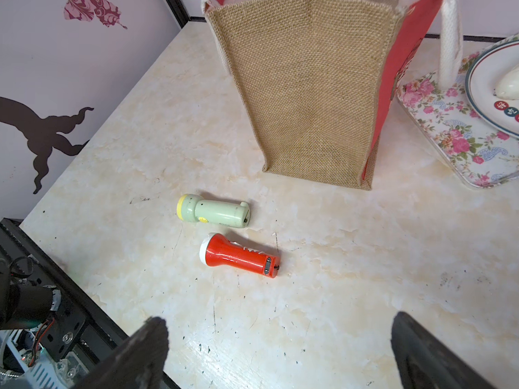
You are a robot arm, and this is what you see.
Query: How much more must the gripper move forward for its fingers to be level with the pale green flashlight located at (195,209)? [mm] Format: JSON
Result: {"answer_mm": 274}
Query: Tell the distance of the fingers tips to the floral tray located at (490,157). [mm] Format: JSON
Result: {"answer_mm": 411}
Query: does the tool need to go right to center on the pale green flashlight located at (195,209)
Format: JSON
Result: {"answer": false}
